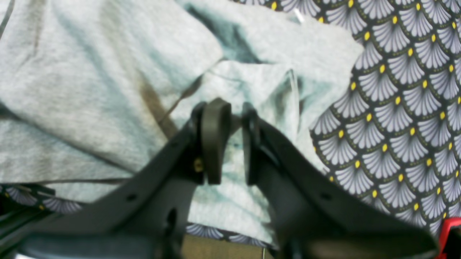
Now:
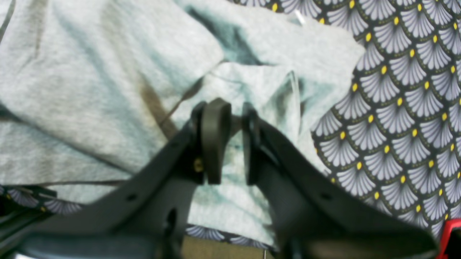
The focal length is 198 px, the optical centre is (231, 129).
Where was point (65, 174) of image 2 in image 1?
[63, 172]
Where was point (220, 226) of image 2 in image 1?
[219, 224]
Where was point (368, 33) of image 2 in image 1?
[367, 32]
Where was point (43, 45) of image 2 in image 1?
[42, 42]
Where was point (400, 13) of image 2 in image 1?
[399, 12]
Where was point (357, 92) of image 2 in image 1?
[355, 90]
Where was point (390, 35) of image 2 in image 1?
[388, 34]
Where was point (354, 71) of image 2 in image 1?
[353, 69]
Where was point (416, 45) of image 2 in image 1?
[414, 44]
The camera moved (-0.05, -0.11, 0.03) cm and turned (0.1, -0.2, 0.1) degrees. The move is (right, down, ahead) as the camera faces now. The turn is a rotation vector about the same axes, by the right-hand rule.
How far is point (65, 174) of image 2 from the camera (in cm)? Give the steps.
Match in image 1: (63, 172)
Lens distortion: small
Without the rotation = (63, 172) rotated by (-0.1, 0.2, -0.1) degrees = (64, 173)
Disparity in x = 64 - 65 = -1 px, too small to triangulate
Depth by eye ≈ 14.9 cm
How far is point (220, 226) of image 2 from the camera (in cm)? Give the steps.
Match in image 1: (219, 224)
Lens distortion: small
Without the rotation = (219, 224) rotated by (-0.1, 0.2, -0.1) degrees = (220, 224)
Disparity in y = 224 - 226 = -2 px, too small to triangulate
Depth by eye ≈ 15.8 cm
